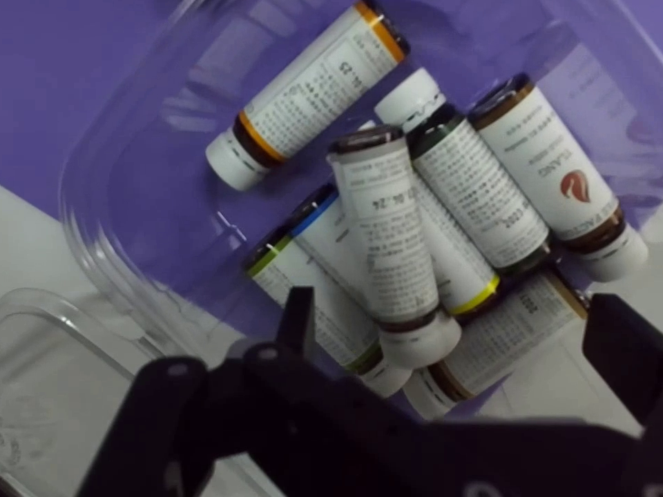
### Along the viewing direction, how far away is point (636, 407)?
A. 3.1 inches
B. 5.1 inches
B.

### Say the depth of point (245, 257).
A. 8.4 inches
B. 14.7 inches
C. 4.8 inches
A.

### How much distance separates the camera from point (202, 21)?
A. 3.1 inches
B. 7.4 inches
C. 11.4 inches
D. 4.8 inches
B.

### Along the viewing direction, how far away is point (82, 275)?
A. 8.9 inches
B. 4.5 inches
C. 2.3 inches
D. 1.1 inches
A.

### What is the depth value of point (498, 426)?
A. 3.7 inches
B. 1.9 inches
A.

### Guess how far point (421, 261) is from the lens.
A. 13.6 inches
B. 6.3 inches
B.

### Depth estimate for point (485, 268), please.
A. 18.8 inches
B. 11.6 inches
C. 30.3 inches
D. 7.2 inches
D.

